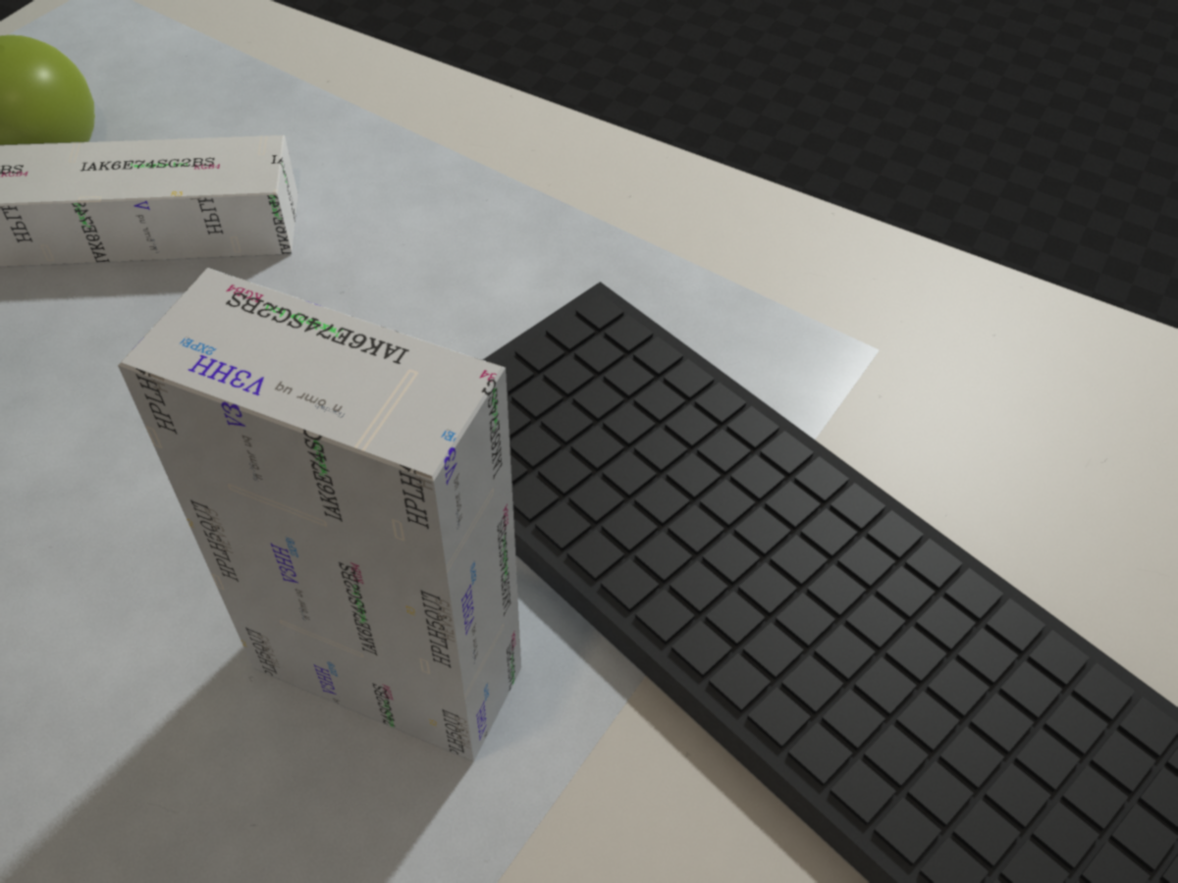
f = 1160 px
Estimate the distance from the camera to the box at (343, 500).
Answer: about 0.312 m
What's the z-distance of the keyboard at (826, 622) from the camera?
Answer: about 0.441 m
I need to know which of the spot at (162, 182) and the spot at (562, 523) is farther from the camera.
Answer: the spot at (162, 182)
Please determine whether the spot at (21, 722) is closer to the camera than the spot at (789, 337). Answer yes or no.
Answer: yes
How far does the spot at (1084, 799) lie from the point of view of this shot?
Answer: about 0.400 m
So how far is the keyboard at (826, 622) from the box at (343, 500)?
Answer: about 0.210 m
